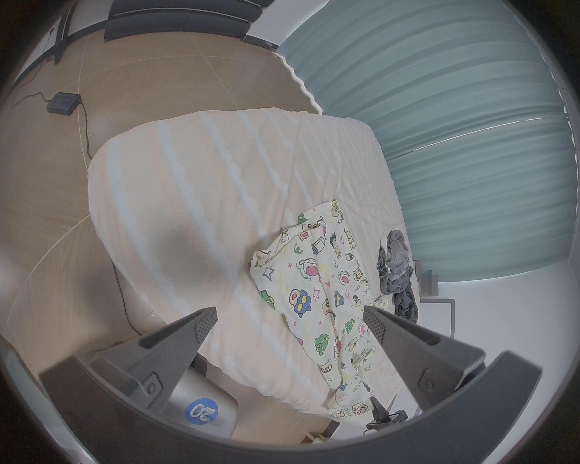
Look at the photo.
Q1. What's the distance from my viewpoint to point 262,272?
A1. Relative to the camera, point 262,272 sits at a depth of 8.1 inches.

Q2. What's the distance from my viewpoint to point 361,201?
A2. Relative to the camera, point 361,201 sits at a depth of 21.2 inches.

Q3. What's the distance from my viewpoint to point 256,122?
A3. Relative to the camera, point 256,122 sits at a depth of 10.7 inches.

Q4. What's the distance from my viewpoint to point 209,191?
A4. Relative to the camera, point 209,191 sits at a depth of 7.6 inches.

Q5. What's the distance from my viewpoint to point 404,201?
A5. Relative to the camera, point 404,201 sits at a depth of 53.2 inches.

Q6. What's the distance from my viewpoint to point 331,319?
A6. Relative to the camera, point 331,319 sits at a depth of 11.9 inches.

